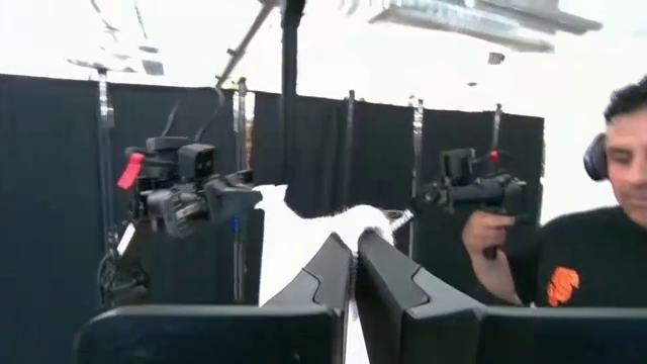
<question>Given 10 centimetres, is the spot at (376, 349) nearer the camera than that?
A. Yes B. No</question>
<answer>A</answer>
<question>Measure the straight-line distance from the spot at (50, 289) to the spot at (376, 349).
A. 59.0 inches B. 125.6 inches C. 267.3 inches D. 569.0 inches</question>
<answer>A</answer>
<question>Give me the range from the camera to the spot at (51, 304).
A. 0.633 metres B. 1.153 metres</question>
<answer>B</answer>
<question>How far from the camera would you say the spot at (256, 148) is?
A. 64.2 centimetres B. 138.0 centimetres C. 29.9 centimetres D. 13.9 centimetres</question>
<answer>B</answer>
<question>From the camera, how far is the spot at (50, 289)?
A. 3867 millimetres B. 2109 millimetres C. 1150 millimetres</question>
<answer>C</answer>
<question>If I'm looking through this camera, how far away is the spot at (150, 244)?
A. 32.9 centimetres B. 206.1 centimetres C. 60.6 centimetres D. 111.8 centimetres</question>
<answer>C</answer>
